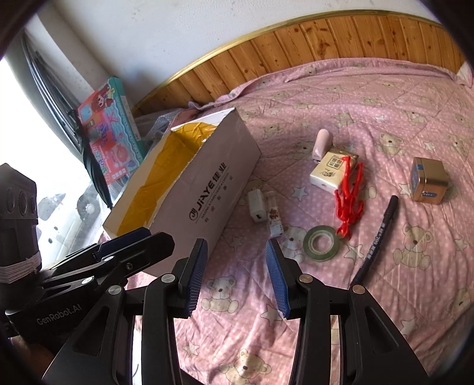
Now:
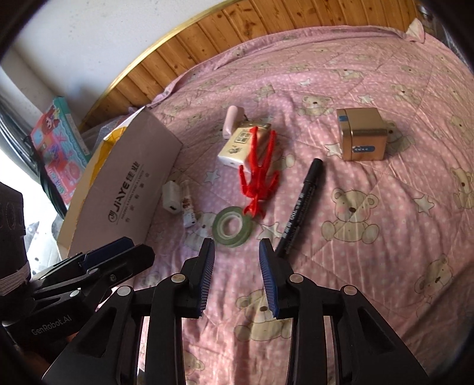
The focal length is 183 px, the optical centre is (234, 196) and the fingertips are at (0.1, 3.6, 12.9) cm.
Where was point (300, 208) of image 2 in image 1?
[382, 235]
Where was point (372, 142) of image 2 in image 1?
[436, 190]
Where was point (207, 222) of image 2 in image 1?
[296, 236]
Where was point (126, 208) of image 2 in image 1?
[208, 208]
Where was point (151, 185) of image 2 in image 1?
[233, 189]
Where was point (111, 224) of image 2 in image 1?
[191, 222]
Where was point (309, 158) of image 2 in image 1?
[387, 193]
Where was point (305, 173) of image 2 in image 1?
[384, 206]
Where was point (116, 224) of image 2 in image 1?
[196, 222]
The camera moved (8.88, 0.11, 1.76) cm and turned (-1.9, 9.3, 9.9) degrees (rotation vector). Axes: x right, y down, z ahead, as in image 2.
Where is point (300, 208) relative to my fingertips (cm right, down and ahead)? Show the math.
Match in image 1: (382, 235)
Lens distortion: too large to triangulate
Estimated depth ≈ 17.4 cm
Right of the camera ≈ 6.5 cm
Down from the camera ≈ 1.2 cm
From the fingertips = (right, down, depth) - fingertips = (6.5, 1.2, 17.4) - (0.1, 3.6, 12.9) = (6.4, -2.4, 4.5) cm
Is that point where the fingertips would close? no
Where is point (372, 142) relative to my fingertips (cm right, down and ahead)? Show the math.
Match in image 1: (436, 190)
Lens distortion: too large to triangulate
Estimated depth ≈ 14.2 cm
Right of the camera ≈ 14.1 cm
Down from the camera ≈ -5.5 cm
From the fingertips = (right, down, depth) - fingertips = (14.1, -5.5, 14.2) - (0.1, 3.6, 12.9) = (14.0, -9.1, 1.3) cm
Is that point where the fingertips would close? no
